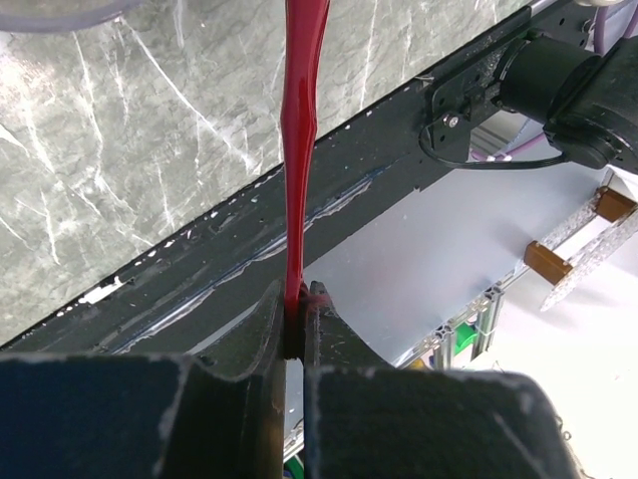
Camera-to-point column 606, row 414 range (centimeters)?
About 118.6 cm from the camera.
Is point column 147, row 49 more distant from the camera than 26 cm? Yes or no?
no
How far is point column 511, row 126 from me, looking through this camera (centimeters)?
Roughly 42.0 cm from the viewpoint.
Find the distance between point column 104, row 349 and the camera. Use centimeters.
Depth: 30.7 cm.
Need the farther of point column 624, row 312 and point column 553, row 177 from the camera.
That's point column 624, row 312.
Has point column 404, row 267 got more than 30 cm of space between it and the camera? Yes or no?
yes
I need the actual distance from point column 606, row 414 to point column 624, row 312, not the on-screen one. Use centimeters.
Estimated: 39.4 cm.
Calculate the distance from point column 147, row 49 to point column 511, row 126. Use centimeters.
About 36.8 cm apart.
